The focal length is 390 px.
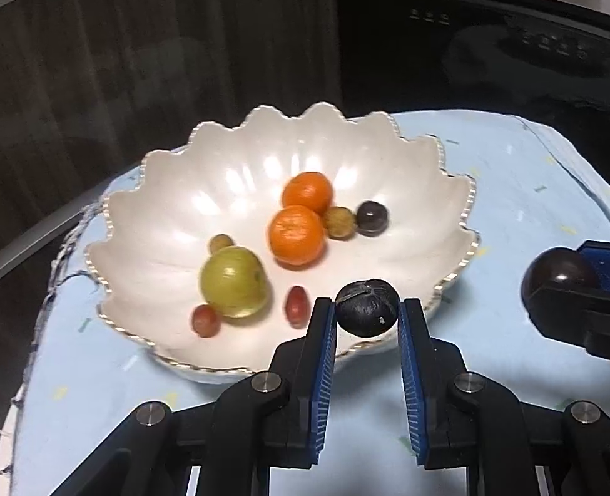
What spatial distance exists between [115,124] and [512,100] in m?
0.59

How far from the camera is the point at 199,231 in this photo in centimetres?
33.7

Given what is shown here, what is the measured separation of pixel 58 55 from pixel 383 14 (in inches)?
20.00

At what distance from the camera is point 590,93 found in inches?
14.47

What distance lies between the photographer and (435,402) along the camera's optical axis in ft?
0.25

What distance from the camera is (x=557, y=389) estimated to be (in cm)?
19.6

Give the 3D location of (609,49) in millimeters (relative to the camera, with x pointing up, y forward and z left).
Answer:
(239, 311, -365)

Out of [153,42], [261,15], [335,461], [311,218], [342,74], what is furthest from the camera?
[342,74]

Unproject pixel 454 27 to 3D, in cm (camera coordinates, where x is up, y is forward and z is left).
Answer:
(32.6, 46.7, -21.3)

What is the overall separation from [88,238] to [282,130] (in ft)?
0.76

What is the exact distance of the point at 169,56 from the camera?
502 millimetres

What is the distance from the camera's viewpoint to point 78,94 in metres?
0.44

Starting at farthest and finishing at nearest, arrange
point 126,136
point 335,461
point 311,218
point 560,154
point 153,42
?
point 126,136, point 153,42, point 560,154, point 311,218, point 335,461

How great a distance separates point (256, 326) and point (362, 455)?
0.11 metres

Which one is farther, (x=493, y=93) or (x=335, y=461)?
(x=493, y=93)

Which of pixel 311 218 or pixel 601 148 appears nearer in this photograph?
pixel 311 218

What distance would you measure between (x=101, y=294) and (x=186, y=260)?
0.286 ft

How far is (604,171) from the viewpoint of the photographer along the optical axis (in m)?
0.41

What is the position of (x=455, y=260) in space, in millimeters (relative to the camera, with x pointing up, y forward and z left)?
(-8, 219, -90)

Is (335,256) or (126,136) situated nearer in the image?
(335,256)

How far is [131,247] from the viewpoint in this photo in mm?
285

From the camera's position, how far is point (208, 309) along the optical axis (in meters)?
0.25
